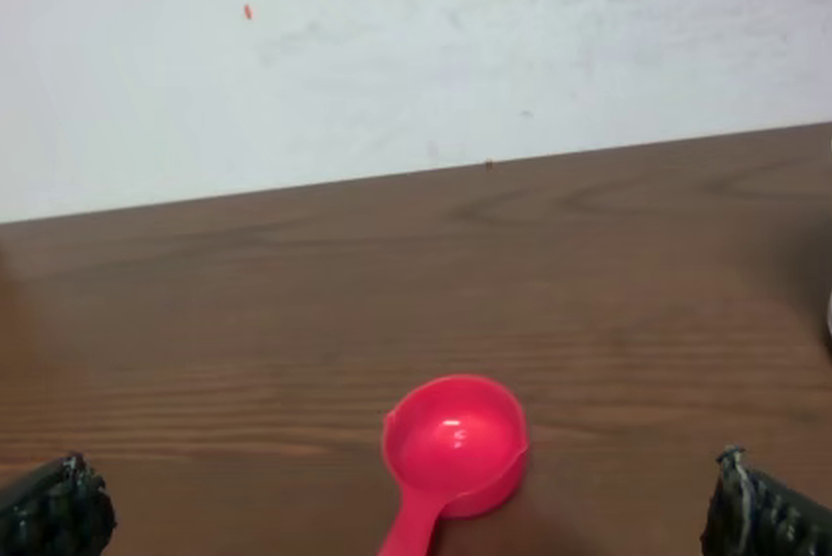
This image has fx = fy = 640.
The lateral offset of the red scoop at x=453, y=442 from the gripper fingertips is 2.0 cm to the right.
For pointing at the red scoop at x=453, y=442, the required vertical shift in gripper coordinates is down.
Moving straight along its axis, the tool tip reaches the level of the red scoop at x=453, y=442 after 17.0 cm.
